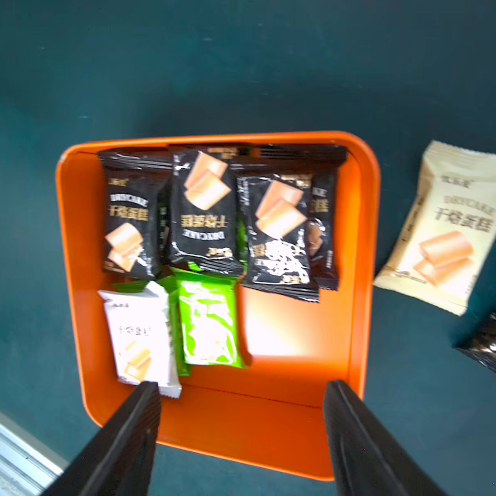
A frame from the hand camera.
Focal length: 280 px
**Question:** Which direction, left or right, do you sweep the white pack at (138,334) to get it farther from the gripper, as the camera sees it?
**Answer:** Left.

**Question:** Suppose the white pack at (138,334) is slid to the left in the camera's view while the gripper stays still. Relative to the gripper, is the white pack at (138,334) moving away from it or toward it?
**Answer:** Away from it.

